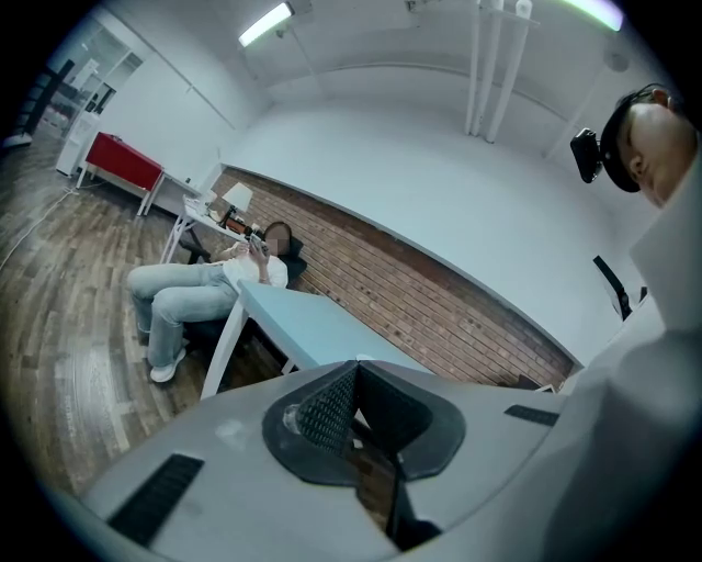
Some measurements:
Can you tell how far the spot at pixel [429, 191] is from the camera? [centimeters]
109.5 centimeters

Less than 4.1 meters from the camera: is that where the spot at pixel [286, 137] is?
yes

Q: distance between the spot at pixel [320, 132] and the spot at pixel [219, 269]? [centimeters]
190.0 centimeters

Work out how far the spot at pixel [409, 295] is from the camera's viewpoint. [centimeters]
113.9 centimeters

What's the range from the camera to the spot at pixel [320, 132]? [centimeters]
155.7 centimeters

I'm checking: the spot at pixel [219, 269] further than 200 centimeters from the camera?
no

